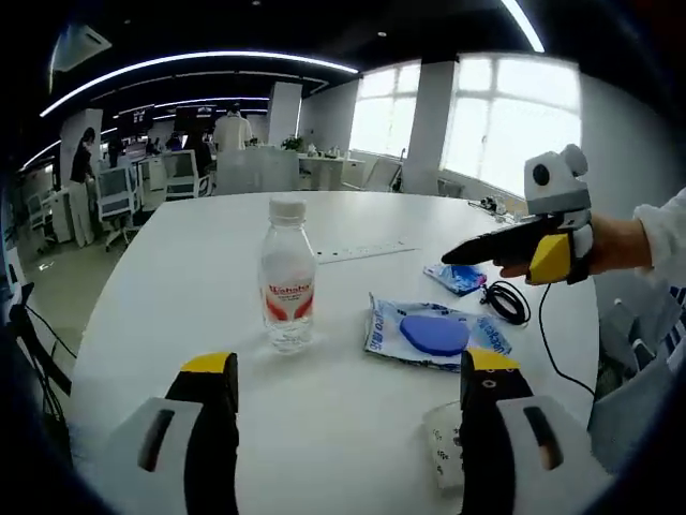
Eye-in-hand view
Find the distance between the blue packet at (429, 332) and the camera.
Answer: approx. 28.6 centimeters
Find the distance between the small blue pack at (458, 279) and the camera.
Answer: approx. 43.0 centimeters
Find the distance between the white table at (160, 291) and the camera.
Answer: approx. 27.6 centimeters
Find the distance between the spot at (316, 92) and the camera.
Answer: approx. 526.5 centimeters
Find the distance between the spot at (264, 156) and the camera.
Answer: approx. 101.0 centimeters
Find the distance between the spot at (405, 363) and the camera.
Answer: approx. 25.0 centimeters
